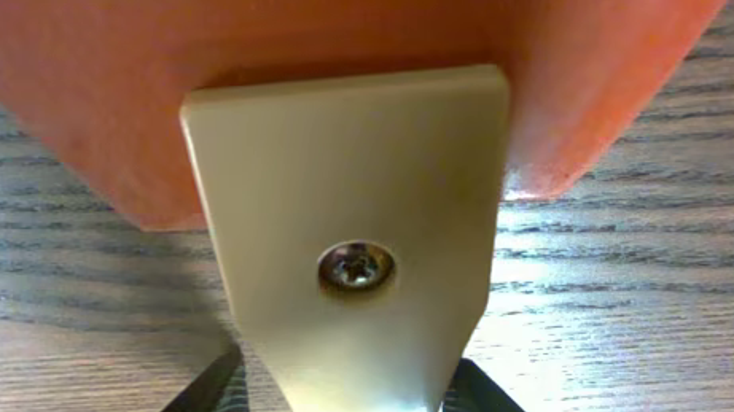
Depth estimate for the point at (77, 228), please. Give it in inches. 3.1in.
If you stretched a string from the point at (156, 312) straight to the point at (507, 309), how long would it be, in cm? 6.1cm.
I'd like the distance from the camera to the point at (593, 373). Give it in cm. 10.4cm.
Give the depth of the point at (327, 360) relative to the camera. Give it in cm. 7.4cm.
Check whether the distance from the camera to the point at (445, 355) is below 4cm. No.
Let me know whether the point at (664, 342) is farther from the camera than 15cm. No.
